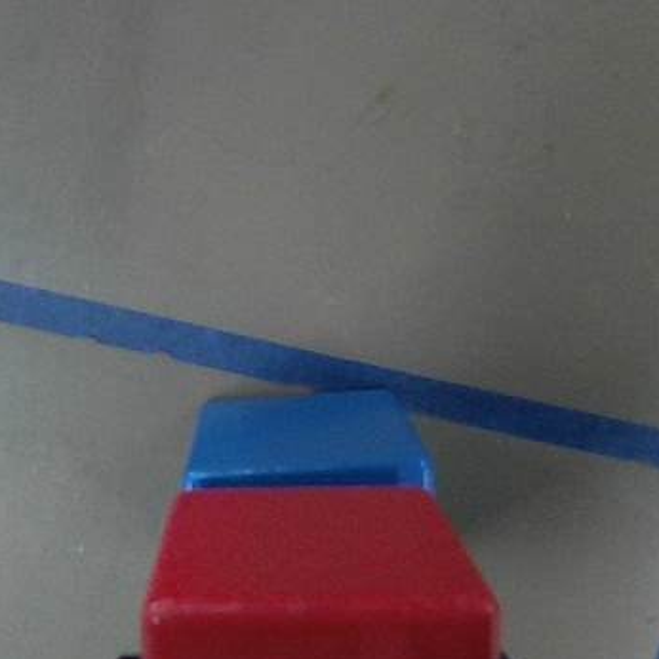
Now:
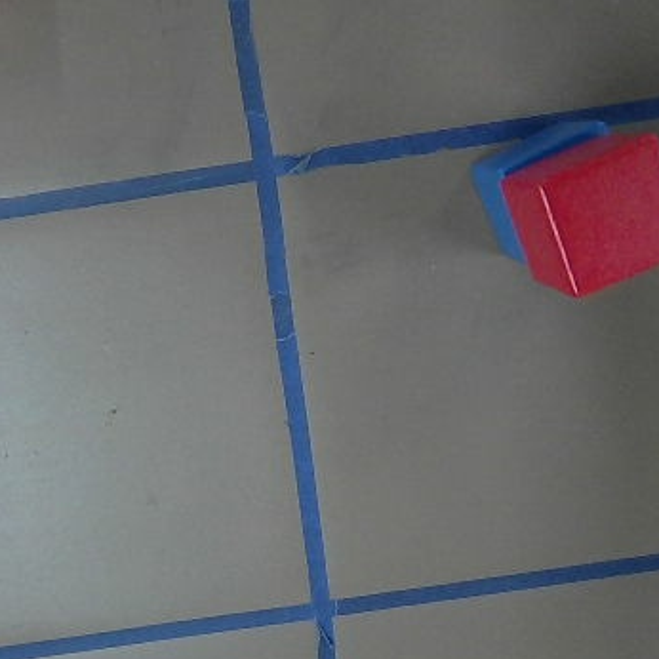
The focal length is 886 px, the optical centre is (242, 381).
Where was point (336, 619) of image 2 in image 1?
out of view
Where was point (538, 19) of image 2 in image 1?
[413, 189]
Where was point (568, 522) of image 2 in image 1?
out of view
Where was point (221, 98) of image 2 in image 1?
out of view
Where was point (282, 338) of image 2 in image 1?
out of view
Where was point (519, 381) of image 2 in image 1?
out of view
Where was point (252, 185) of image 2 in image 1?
out of view
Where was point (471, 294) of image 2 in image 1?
[137, 617]
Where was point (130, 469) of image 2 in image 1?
out of view
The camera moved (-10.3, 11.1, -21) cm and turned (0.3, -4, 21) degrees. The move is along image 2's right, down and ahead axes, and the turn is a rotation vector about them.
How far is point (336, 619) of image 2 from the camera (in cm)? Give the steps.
In image 1: out of view, so can't triangulate
Depth by eye ≈ 49.3 cm
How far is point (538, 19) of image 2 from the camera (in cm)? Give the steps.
In image 1: (413, 189)
Lens distortion: small
Corrected for the turn = (413, 189) rotated by (-0.3, 4, -21) degrees = (396, 131)
Shift in x = 396 - 538 = -142 px
Pixels from centre = 396 - 242 = 154 px
Depth = (focal length * move right - pixels from centre * move ahead) / shift = (886 * (-10.3) - 154 * (-21)) / (-142) = (-9125.8 - (-3234)) / (-142) = -5891.8 / (-142) = 41.5 cm
